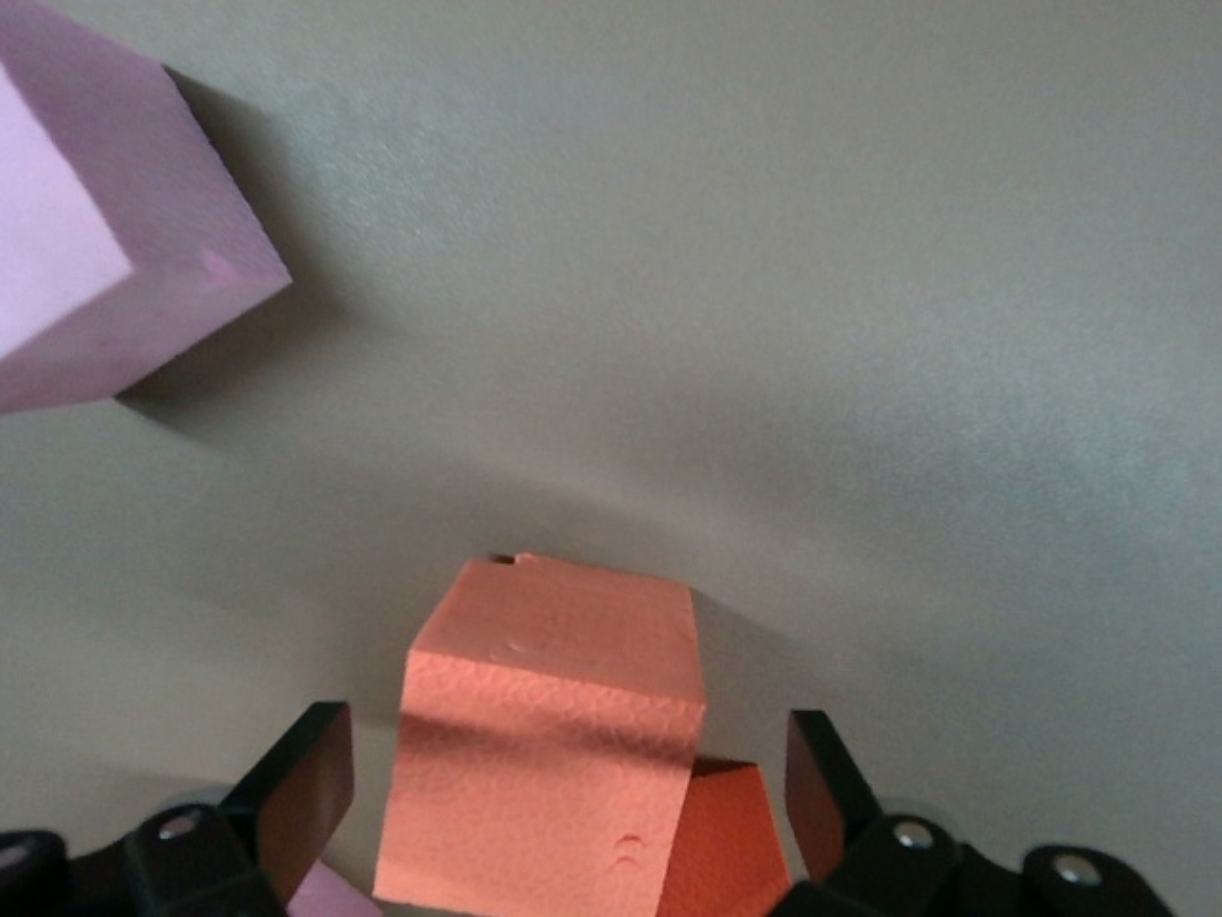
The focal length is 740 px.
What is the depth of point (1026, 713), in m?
0.211
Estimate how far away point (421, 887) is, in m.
0.154
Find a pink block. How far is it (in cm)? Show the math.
Location: (554, 686)
Opposite edges: (401, 720), (692, 762)
Apparent span = √((692 − 401)² + (762 − 720)²) = 294 px
True span ≈ 5.8 cm
Depth = focal length × true span / apparent span = 740 × 5.8 / 294 = 14.6 cm
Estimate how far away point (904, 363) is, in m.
0.190
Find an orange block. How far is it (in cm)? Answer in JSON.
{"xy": [728, 860], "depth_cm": 18.4}
